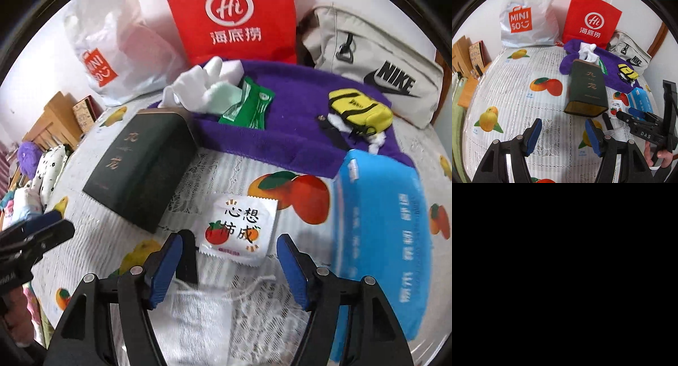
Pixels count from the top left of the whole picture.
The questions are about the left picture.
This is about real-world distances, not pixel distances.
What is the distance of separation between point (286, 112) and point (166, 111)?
157mm

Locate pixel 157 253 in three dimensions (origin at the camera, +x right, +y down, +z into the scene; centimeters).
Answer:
(-4.1, 3.5, 8.8)

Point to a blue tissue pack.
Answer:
[379, 225]

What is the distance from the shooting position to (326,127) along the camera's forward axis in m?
0.189

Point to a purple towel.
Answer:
[288, 124]

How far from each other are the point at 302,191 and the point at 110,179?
180 mm

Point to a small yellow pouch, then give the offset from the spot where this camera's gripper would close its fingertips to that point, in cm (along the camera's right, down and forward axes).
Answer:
(360, 112), offset (16.2, -13.5, 2.5)

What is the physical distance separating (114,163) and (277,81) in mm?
286

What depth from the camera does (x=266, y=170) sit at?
0.583ft

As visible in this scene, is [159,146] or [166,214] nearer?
[159,146]

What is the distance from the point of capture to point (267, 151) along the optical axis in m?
0.167

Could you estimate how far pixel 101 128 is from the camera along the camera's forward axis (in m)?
0.303

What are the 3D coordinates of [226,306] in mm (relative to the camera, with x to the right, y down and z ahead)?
(-3, 95, 121)

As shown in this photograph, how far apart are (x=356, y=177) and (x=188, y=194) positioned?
156mm

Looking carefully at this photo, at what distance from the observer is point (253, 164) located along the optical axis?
0.603 feet

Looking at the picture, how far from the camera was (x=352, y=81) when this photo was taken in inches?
7.82

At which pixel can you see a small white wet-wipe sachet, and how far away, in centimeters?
[240,230], 15.1 centimeters

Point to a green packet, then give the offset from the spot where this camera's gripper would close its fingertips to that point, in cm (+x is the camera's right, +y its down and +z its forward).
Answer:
(249, 107), offset (2.3, -14.4, 7.3)

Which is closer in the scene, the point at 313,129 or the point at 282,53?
the point at 313,129

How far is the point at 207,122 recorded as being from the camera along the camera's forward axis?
0.172 m

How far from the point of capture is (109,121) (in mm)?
307

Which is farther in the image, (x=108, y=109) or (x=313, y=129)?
(x=108, y=109)
